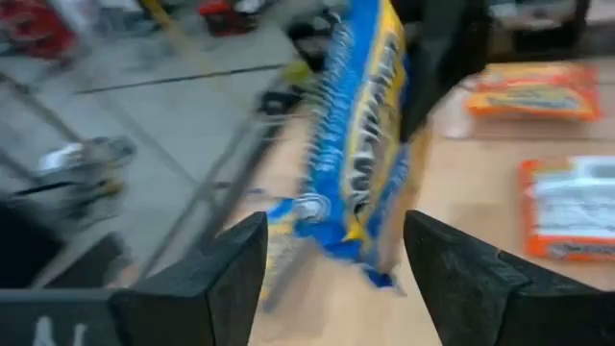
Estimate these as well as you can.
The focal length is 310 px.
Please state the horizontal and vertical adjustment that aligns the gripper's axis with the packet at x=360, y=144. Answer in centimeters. 1.2 cm to the right; 2.1 cm up
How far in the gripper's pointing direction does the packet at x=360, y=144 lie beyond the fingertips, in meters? 0.037 m
